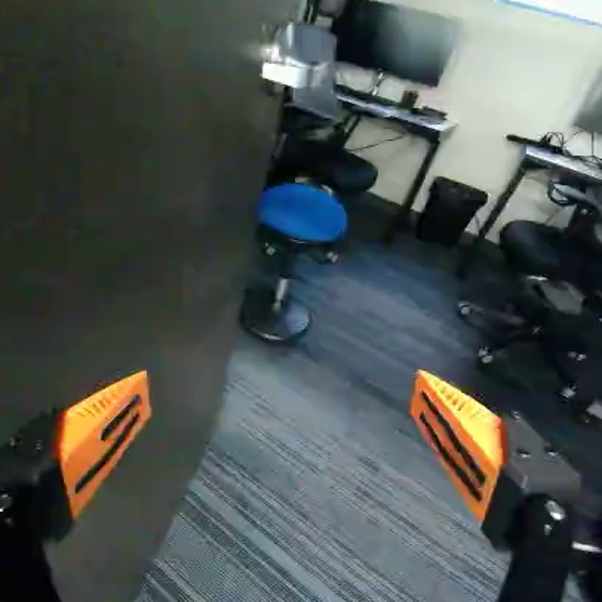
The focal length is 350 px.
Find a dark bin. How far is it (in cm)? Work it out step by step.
Pixel: (451, 208)
Edge pixels: (440, 243), (462, 183)
Span in the image = sqrt((462 - 440)^2 + (243 - 183)^2) = 64 px
Actual span: about 42.3 cm
Depth = focal length * actual span / span in the image = 350 * 42.3 / 64 = 231.3 cm
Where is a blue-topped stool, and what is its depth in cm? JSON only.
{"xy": [303, 211], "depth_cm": 120.2}
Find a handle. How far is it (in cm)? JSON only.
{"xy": [294, 71], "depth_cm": 42.1}
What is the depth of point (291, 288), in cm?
178.5
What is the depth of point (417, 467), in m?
1.153
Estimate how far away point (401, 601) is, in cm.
85.9
